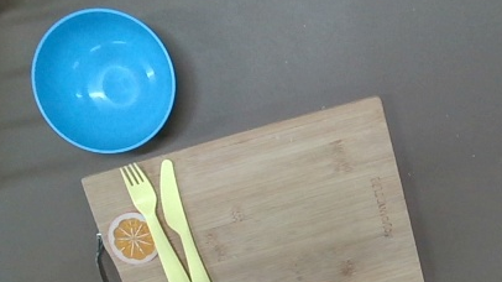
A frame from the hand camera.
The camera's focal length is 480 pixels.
(1) What's the 3D distance the cutting board at x=294, y=205 to the orange at x=130, y=236? Reply in plain English.
Solution: The distance is about 0.180m.
(2) Would the orange at x=130, y=236 make it through a 0.06m-wide passage?
Solution: Yes
